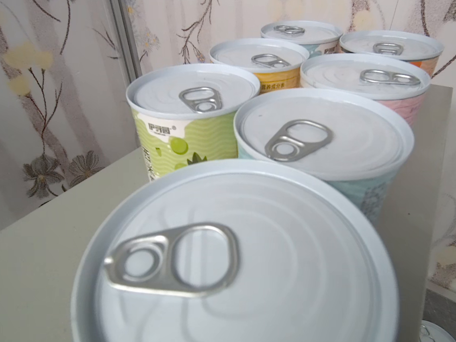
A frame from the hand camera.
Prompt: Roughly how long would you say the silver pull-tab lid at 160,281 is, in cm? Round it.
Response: 3 centimeters

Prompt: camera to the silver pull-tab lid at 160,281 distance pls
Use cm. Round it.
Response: 7 centimeters

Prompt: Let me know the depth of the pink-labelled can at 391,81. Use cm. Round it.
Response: 16 centimeters

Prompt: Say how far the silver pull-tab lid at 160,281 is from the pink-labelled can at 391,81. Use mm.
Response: 165 millimeters

